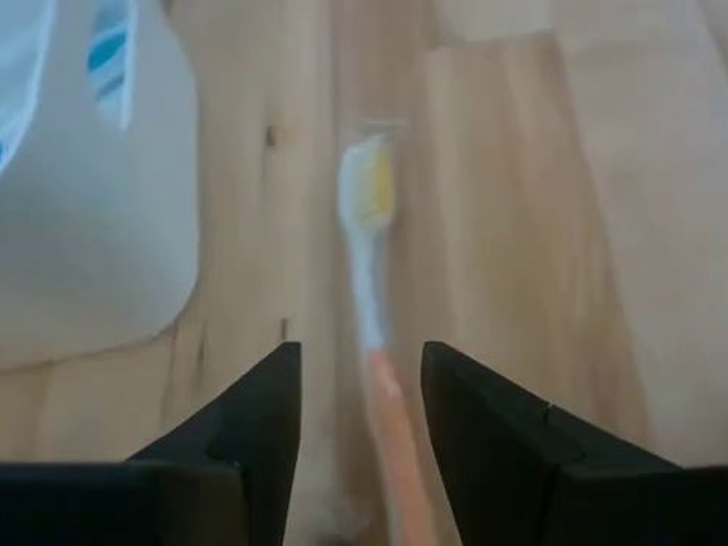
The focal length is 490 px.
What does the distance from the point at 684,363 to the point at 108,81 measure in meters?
0.191

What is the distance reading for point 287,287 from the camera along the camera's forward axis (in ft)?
0.501

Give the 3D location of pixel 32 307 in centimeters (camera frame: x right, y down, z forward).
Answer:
(-7.8, 0.8, 10.9)

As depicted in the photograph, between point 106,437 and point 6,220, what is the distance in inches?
3.29

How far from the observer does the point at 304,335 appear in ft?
0.477

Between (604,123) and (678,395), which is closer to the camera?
(678,395)

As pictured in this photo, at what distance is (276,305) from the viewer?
0.151 metres

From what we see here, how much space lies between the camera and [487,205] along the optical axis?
152 millimetres

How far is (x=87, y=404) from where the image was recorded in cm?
14.8

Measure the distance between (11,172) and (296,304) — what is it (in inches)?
3.33

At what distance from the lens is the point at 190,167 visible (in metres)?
0.166

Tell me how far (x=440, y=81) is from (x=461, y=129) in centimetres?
2.3

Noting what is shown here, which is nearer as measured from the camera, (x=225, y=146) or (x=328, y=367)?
(x=328, y=367)

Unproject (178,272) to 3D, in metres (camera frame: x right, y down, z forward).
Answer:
(-0.057, 0.000, 0.147)

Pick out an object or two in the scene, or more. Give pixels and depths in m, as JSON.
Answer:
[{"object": "orange toothbrush", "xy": [370, 328], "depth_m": 0.142}]

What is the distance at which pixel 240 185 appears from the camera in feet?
0.565

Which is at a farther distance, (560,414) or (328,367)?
(328,367)

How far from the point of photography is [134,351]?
15.3cm
